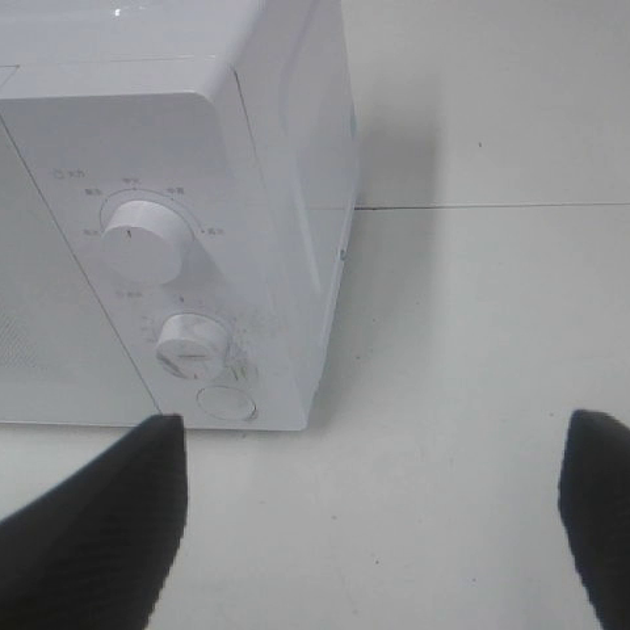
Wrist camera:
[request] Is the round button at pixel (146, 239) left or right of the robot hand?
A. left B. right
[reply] A
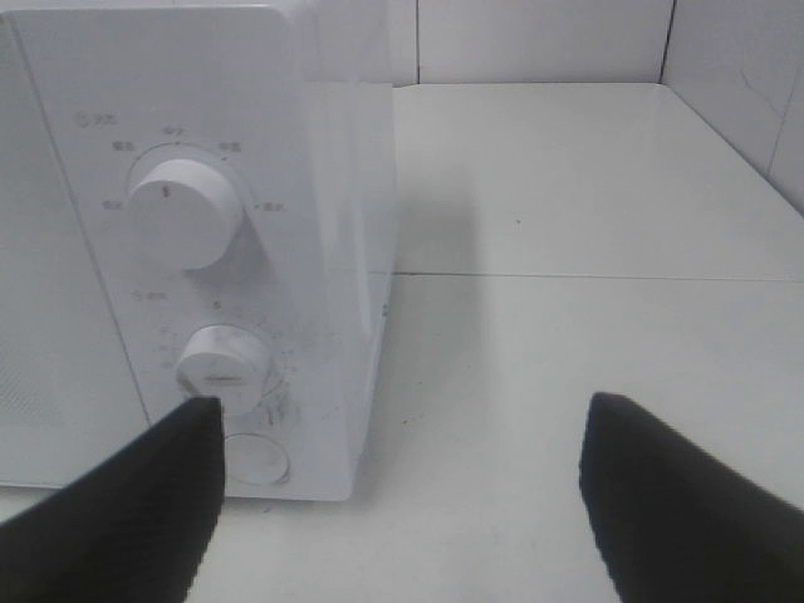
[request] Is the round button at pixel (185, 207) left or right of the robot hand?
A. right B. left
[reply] B
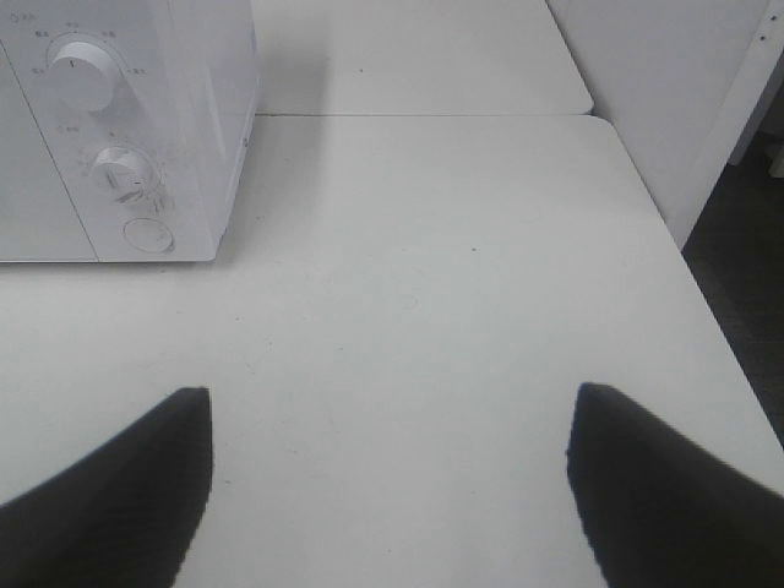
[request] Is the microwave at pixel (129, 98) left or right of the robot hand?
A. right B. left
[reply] B
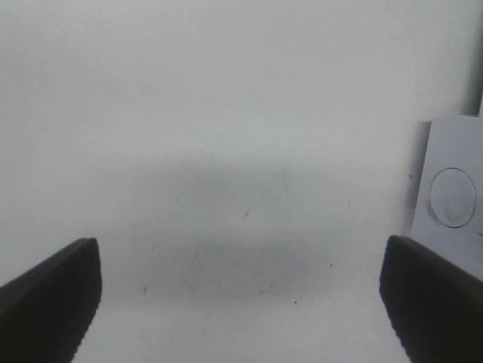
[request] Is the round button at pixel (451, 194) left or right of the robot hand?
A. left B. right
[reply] B
